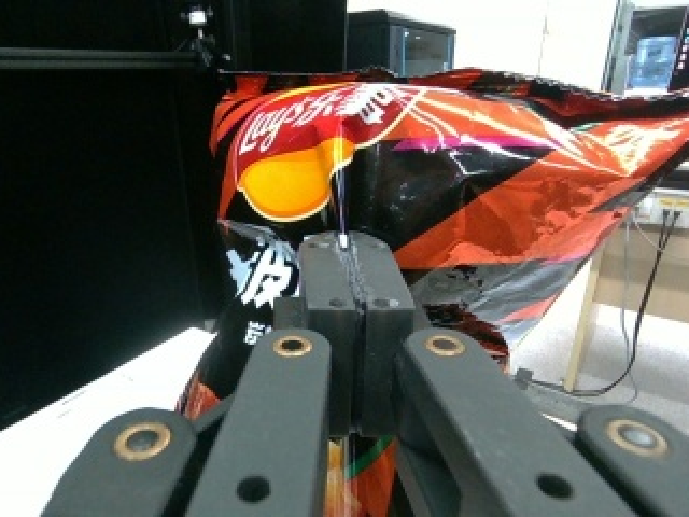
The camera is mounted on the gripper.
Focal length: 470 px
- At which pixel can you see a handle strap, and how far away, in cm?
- Can't see any handle strap.
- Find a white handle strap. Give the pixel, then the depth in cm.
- Not in frame.
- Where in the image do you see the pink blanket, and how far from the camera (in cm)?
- Not in this picture.
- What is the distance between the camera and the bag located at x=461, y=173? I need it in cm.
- Roughly 10.8 centimeters.
